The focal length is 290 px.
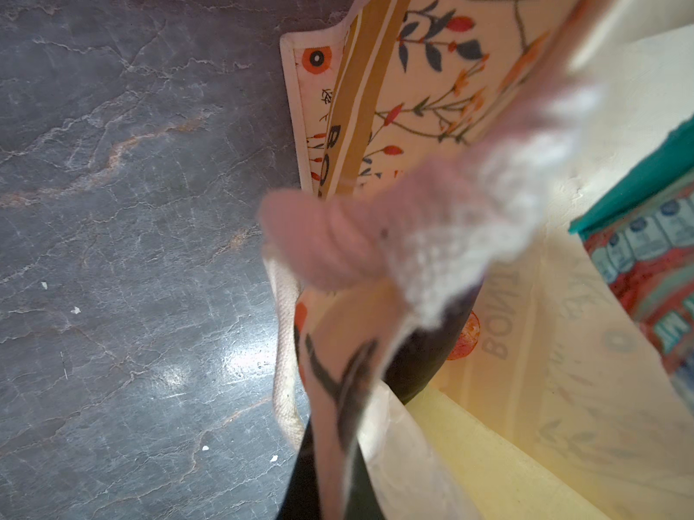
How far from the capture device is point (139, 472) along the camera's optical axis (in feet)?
0.93

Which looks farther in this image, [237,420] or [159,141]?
[237,420]

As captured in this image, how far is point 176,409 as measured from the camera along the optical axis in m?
0.28

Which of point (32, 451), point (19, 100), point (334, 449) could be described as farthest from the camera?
point (32, 451)

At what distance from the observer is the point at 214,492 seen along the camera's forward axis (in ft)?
1.05

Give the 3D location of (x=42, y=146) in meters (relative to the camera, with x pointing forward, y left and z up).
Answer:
(0.208, 0.233, 0.081)

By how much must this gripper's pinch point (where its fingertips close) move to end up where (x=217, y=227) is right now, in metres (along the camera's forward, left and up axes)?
(0.170, 0.113, 0.079)

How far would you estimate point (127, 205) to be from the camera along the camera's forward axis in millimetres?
235

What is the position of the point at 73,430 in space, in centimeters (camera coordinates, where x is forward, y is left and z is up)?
(25.6, 25.4, -14.8)

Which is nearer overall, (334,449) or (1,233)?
(334,449)

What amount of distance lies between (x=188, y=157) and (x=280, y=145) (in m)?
0.08

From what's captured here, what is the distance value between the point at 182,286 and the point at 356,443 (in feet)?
0.80

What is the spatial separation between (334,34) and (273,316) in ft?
0.84

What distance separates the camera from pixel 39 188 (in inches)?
8.35

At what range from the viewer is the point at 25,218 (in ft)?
0.70

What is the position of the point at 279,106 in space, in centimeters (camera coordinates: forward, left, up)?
(26.1, 6.2, 13.0)

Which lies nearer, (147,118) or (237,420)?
(147,118)

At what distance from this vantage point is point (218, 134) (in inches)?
9.79

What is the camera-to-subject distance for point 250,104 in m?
0.25

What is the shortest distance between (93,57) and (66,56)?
1.8 cm

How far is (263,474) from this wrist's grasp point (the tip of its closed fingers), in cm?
31.9

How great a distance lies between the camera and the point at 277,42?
0.25m

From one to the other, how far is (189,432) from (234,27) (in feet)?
1.19

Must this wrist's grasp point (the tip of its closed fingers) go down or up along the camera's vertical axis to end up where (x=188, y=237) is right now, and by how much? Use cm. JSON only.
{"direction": "up", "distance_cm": 6.9}

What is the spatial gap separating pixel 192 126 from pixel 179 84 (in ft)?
0.10

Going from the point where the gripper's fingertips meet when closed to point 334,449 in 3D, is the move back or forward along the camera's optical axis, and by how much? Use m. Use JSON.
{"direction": "back", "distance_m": 0.020}

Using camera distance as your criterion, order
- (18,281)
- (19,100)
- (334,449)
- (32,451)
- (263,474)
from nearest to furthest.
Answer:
(334,449), (19,100), (18,281), (32,451), (263,474)
